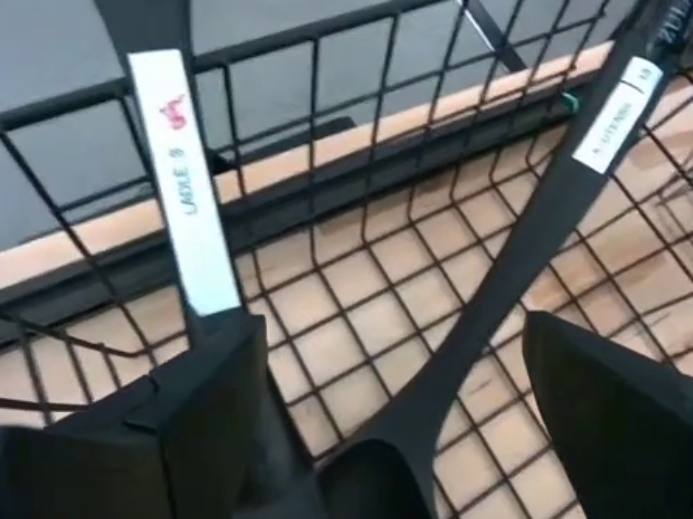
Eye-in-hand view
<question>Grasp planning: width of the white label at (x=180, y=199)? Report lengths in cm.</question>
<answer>1.3</answer>
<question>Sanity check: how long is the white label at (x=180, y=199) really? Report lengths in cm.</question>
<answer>6.9</answer>
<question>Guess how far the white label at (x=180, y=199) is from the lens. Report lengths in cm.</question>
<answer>13.0</answer>
